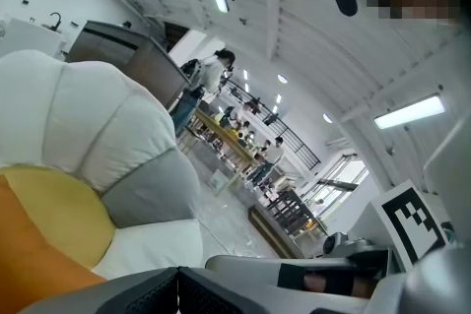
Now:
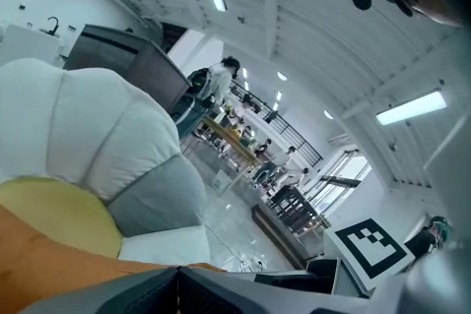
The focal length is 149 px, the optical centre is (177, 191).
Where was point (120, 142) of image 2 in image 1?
[116, 133]
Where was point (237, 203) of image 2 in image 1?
[234, 203]
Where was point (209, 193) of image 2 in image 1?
[205, 191]
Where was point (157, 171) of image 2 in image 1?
[151, 164]
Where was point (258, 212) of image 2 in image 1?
[255, 212]
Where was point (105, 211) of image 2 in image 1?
[99, 201]
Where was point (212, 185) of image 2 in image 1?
[209, 184]
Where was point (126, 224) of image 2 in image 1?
[119, 216]
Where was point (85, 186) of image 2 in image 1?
[79, 176]
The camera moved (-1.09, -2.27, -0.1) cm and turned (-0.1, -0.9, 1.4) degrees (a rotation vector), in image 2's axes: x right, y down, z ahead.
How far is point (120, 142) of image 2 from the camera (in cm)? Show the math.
Same point in image 1: (116, 133)
Lens distortion: too large to triangulate
Depth by eye: about 42.9 cm
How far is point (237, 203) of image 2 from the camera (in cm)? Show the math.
Same point in image 1: (234, 203)
Lens distortion: small
Without the rotation = (234, 203) rotated by (0.1, 0.9, -1.4) degrees = (237, 201)
Parallax in y = 201 - 203 = -2 px, too small to triangulate
Depth by eye: about 259.6 cm
